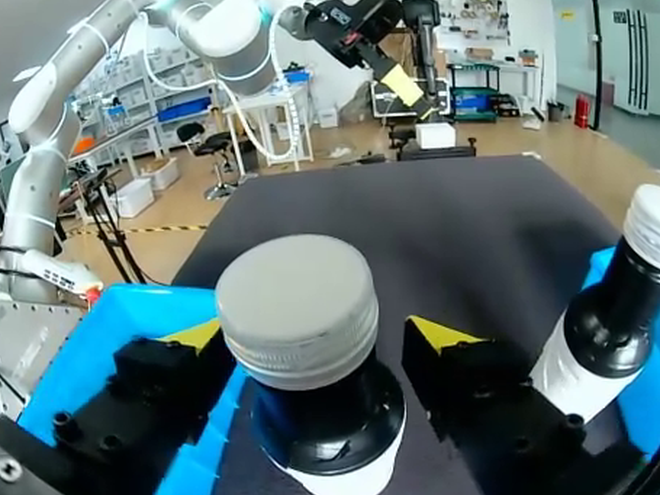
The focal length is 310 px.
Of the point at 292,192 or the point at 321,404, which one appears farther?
the point at 292,192

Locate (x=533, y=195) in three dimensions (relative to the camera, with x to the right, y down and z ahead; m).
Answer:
(0.357, -0.082, 0.448)

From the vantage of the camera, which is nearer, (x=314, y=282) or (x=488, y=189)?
(x=314, y=282)

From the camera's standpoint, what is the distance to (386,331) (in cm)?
29.2

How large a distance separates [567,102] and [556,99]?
0.289 metres

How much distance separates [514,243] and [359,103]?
12.980ft

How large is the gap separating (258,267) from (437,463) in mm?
208

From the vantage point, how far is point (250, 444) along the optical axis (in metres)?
0.207

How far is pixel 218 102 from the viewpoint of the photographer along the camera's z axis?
3723 mm

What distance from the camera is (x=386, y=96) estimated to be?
10.933 feet

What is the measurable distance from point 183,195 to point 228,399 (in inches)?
108.69

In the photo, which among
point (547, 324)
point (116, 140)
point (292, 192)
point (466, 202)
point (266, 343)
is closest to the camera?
point (266, 343)

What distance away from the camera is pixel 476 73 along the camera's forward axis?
3381 millimetres

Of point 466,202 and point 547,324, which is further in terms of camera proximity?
point 466,202

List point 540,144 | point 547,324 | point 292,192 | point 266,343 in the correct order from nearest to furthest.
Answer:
point 266,343 < point 547,324 < point 292,192 < point 540,144

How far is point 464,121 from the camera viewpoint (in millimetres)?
3368

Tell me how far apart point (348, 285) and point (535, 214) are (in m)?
0.464

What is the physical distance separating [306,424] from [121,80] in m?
5.379

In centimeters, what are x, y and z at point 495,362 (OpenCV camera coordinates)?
(4.4, 3.2, 7.0)

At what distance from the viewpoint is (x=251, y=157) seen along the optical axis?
277.0 centimetres

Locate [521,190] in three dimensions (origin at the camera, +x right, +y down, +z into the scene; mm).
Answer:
(341, -92, 463)

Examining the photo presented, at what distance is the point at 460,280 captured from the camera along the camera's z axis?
1.077ft

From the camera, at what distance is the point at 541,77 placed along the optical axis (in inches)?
128.57
